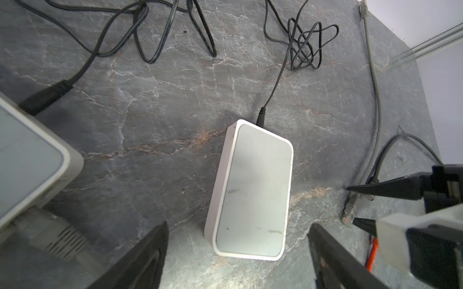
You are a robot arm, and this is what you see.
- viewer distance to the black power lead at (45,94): 9.9 centimetres
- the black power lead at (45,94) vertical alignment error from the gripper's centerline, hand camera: up: 6.8 centimetres
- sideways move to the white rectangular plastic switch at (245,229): right: 1.0 centimetres
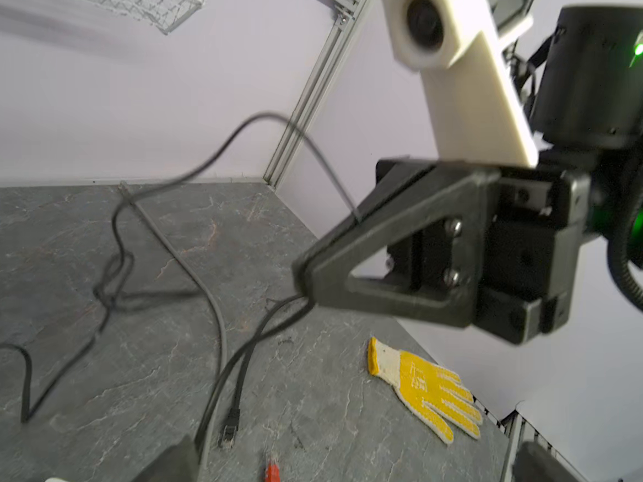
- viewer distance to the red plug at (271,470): 37.9 centimetres
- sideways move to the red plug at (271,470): left: 7.3 centimetres
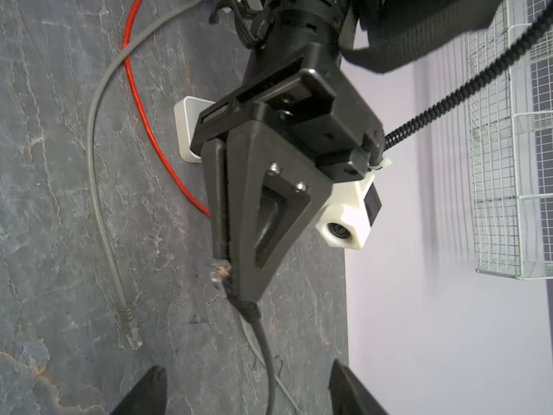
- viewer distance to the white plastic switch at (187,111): 31.5 centimetres
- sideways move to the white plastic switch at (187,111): left: 6.8 centimetres
